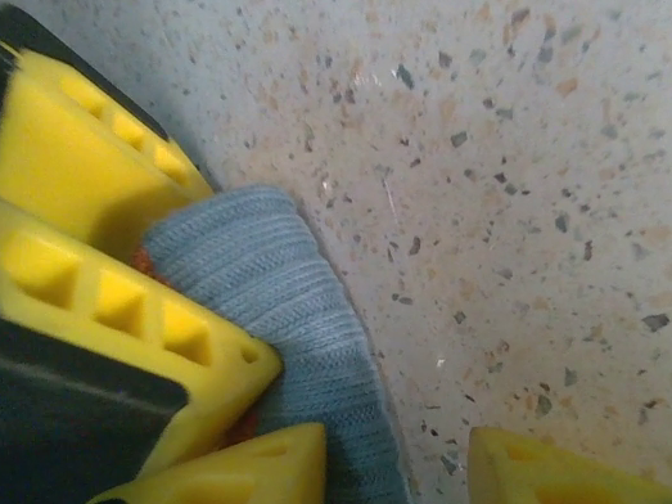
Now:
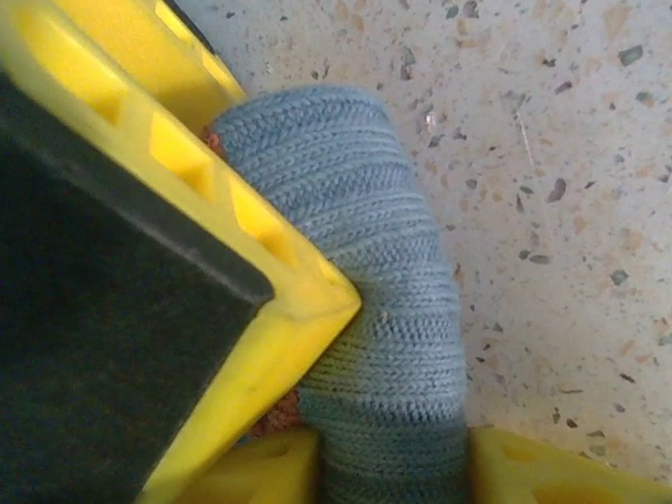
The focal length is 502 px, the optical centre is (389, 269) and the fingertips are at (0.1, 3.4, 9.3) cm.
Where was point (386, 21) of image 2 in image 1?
[292, 103]
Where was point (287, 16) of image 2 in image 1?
[225, 95]
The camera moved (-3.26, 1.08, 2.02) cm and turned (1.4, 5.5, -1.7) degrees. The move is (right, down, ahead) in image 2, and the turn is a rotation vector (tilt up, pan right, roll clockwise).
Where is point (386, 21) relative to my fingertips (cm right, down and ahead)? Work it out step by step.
In image 1: (292, 103)
Lens distortion: small
With the camera's turn undone = (292, 103) rotated by (-1.4, -5.5, 1.7) degrees = (247, 109)
Parallax in x = 247 - 386 = -139 px
Pixels from centre = 247 - 389 = -142 px
Depth = (focal length * move right - pixels from centre * move ahead) / parallax = (502 * (-3.26) - (-142) * 2.02) / (-139) = (-1636.52 - (-286.84)) / (-139) = -1349.68 / (-139) = 9.7 cm
Right of the camera = (x - centre x) * depth / focal length = (386 - 389) * 9.7 / 502 = -0.1 cm
Down from the camera = (y - centre y) * depth / focal length = (21 - 269) * 9.7 / 502 = -4.8 cm
Offset = (right, down, depth) - fingertips = (-0.1, -4.8, 9.7) - (0.1, 3.4, 9.3) = (-0.2, -8.2, 0.4) cm
Between the fingers? no
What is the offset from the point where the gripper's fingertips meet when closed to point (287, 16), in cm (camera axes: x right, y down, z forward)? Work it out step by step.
In image 1: (225, 95)
Lens distortion: small
With the camera's turn undone = (225, 95) rotated by (-1.4, -5.5, 1.7) degrees = (177, 97)
Parallax in x = 177 - 287 = -110 px
Pixels from centre = 177 - 389 = -212 px
Depth = (focal length * move right - pixels from centre * move ahead) / parallax = (502 * (-3.26) - (-212) * 2.02) / (-110) = (-1636.52 - (-428.24)) / (-110) = -1208.28 / (-110) = 11.0 cm
Right of the camera = (x - centre x) * depth / focal length = (287 - 389) * 11.0 / 502 = -2.2 cm
Down from the camera = (y - centre y) * depth / focal length = (16 - 269) * 11.0 / 502 = -5.5 cm
Offset = (right, down, depth) - fingertips = (-2.2, -5.5, 11.0) - (0.1, 3.4, 9.3) = (-2.3, -8.9, 1.7) cm
Between the fingers? no
